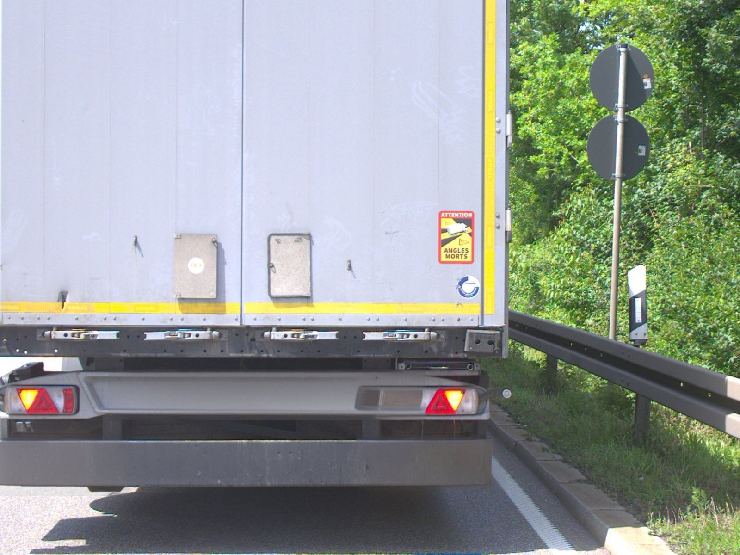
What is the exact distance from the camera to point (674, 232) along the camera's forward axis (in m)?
21.2

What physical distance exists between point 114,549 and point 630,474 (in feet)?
11.3

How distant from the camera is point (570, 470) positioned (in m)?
10.3

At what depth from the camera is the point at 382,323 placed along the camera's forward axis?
7.46 metres

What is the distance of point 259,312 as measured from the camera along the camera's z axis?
24.5 feet

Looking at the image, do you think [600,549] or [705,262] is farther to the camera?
[705,262]

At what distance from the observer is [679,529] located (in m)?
7.97

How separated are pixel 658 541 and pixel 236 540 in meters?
2.13

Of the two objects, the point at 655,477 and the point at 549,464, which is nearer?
the point at 655,477

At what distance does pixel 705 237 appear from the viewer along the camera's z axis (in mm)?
19960

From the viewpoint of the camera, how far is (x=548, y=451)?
36.3ft

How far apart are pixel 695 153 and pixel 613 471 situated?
448 inches

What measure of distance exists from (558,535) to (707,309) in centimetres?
960

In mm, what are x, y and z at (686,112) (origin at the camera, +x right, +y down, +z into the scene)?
(4363, -2259, 21896)

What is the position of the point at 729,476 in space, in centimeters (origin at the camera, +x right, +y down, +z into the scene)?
(224, 123, 989)

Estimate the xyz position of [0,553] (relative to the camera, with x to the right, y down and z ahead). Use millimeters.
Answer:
(-1803, 1342, 7733)

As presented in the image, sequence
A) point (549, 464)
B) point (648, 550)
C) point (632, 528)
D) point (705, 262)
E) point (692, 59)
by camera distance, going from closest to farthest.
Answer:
point (648, 550)
point (632, 528)
point (549, 464)
point (705, 262)
point (692, 59)

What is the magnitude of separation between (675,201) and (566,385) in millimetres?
7114

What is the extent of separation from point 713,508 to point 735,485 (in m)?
1.90

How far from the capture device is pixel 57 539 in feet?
26.1

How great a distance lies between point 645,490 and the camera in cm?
916

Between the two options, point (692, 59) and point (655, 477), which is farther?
point (692, 59)

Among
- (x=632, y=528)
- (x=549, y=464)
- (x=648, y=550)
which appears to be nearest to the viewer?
(x=648, y=550)
